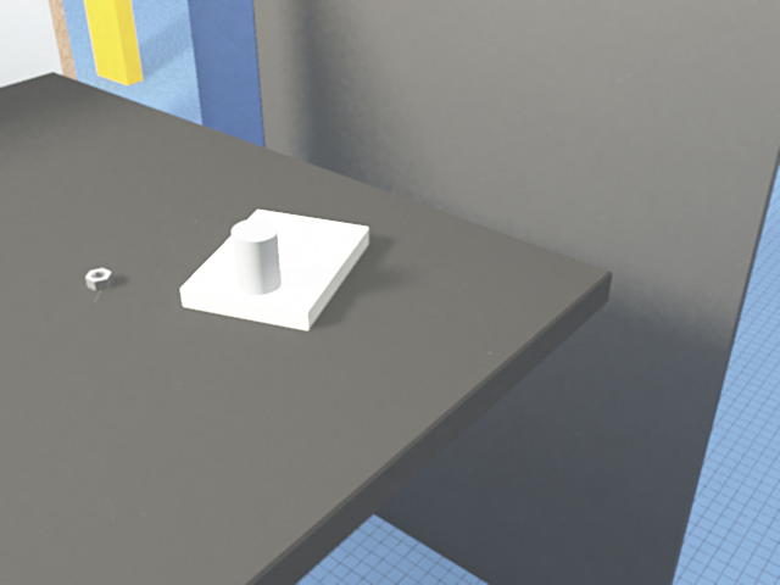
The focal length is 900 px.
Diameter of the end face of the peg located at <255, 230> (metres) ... 0.03 metres
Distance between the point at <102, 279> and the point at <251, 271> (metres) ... 0.12 metres
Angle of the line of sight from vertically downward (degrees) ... 57 degrees
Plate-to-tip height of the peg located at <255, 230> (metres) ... 0.04 metres
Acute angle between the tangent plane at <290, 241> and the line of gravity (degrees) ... 90 degrees
